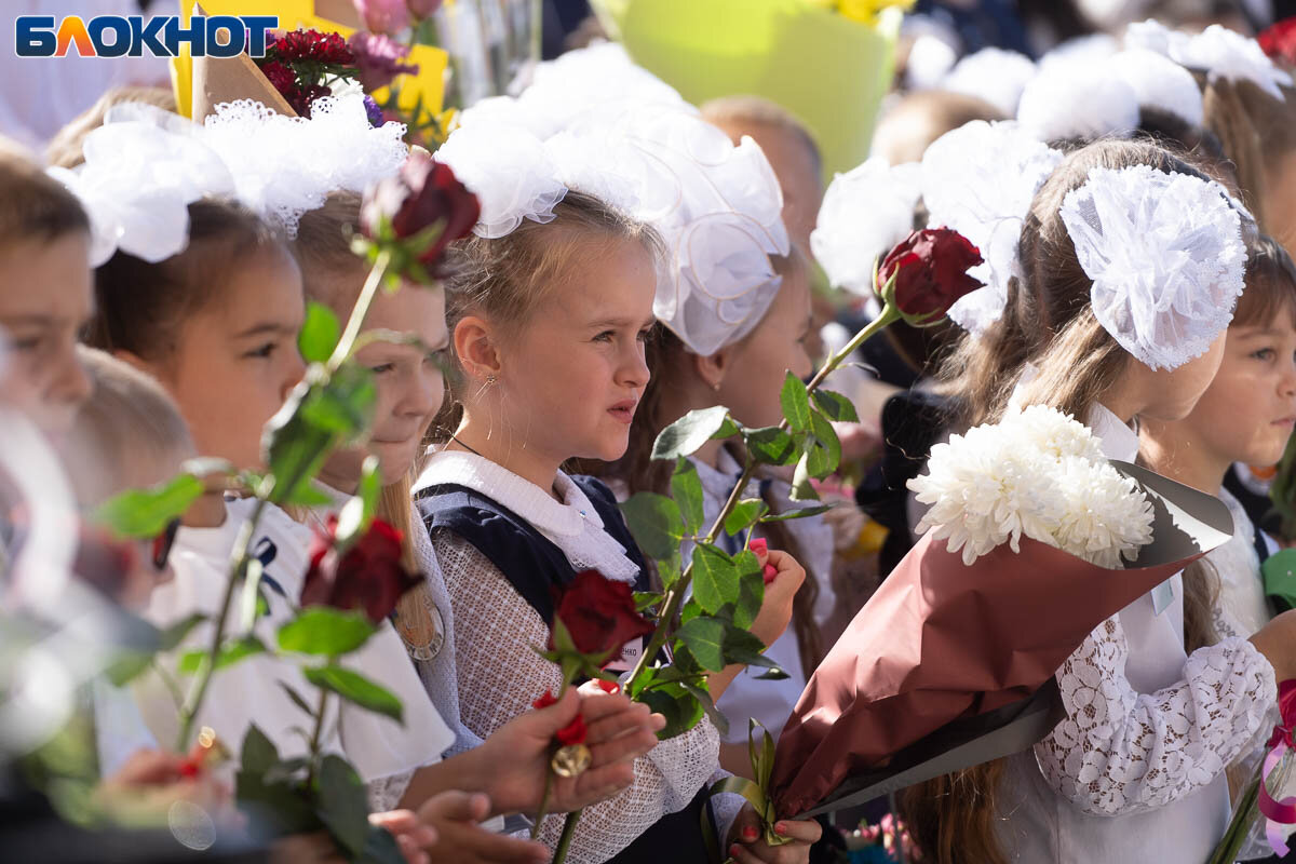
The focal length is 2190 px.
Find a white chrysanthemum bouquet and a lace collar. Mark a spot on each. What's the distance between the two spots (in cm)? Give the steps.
White chrysanthemum bouquet: at (1033, 491), depth ≈ 147.7 cm
Lace collar: at (538, 509), depth ≈ 163.1 cm
Difference in the image plane ≈ 34.2 cm
Depth difference = 163.1 − 147.7 = 15.4 cm
Distance = √(difference in the image plane² + depth difference²) = √(34.2² + 15.4²) = 37.5 cm
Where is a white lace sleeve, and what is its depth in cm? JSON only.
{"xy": [1149, 726], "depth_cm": 163.6}
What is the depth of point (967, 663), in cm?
150.6
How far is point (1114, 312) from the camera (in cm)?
167.7
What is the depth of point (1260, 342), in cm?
187.6
